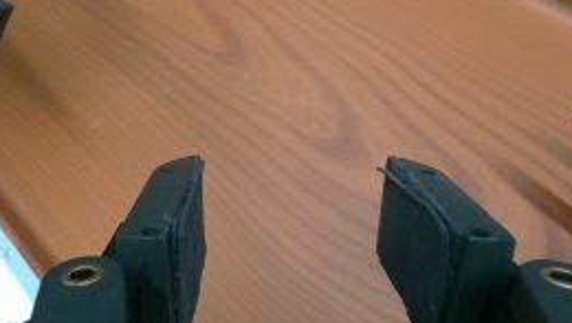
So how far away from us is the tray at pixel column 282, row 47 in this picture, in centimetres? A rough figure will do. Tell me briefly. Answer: The distance between the lens and the tray at pixel column 282, row 47 is 23 cm.
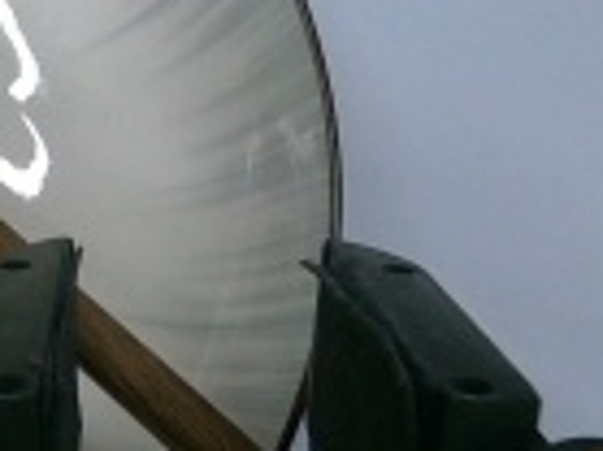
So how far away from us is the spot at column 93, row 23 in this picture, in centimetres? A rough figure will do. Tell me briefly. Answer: The distance between the lens and the spot at column 93, row 23 is 15 cm.
